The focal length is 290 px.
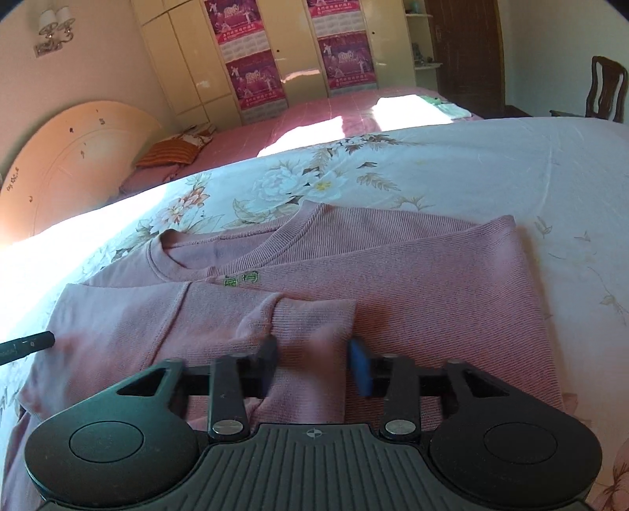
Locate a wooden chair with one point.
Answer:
(606, 88)

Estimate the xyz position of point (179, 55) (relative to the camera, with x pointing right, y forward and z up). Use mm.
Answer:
(-1108, 1729, 1773)

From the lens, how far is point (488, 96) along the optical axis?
2.31 m

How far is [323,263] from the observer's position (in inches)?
8.81

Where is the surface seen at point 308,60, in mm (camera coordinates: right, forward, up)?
(-52, 1872, 1660)

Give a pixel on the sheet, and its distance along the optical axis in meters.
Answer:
(511,165), 0.261 meters

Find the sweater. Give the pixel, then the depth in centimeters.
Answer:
(412, 267), 19.9 centimeters

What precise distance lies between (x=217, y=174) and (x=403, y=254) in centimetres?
32.7

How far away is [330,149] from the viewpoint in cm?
36.4

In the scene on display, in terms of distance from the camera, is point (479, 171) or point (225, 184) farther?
point (225, 184)

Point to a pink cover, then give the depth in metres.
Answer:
[315,114], 1.441 metres

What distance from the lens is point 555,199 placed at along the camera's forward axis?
21.0cm

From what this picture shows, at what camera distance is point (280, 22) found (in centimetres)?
162.6

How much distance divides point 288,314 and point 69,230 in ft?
2.13

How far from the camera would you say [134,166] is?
158.2 centimetres

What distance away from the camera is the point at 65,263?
1.280 ft

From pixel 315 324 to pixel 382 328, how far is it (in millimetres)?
45

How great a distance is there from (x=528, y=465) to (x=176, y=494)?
0.07 meters

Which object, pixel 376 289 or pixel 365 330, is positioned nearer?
pixel 365 330

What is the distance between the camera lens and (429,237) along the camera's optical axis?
0.703ft

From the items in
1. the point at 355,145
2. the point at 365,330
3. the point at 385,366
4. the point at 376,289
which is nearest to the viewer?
the point at 385,366

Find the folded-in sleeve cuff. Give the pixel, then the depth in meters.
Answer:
(307,318), 0.155 meters
